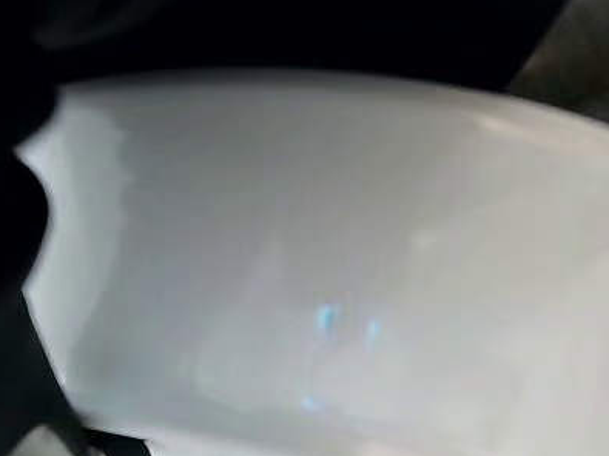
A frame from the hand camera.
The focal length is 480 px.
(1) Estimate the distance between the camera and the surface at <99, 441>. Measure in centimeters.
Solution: That's 7.2 cm.
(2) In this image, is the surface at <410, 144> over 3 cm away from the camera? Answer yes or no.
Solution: yes
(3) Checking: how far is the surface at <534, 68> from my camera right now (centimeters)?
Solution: I'd say 11.2 cm.
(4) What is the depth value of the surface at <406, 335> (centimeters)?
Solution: Approximately 6.6 cm.
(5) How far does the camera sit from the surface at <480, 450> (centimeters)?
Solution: Around 6.3 cm.
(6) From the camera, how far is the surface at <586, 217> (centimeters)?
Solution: The camera is 6.2 cm from the surface at <586, 217>.
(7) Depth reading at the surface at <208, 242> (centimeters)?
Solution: Estimated at 6.1 cm.
